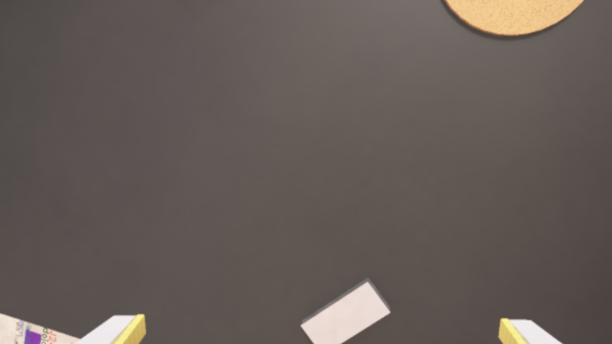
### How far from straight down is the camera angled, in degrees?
Approx. 15 deg

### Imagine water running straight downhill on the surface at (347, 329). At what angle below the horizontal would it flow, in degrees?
Approx. 0 deg

